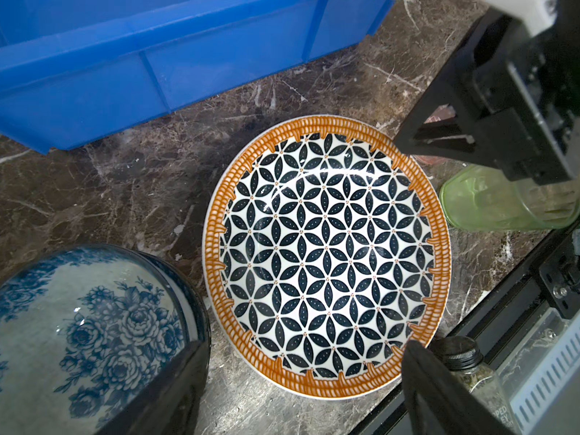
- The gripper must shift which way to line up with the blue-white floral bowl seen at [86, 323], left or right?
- Looks like left.
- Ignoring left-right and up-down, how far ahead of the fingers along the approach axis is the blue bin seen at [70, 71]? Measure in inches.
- I'd say 4 inches.
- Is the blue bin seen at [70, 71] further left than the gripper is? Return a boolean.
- True
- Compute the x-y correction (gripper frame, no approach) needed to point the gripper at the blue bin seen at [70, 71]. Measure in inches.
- Shift 5 inches left and 4 inches up.
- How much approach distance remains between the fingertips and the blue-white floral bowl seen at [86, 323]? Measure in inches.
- 2 inches in the pointing direction.
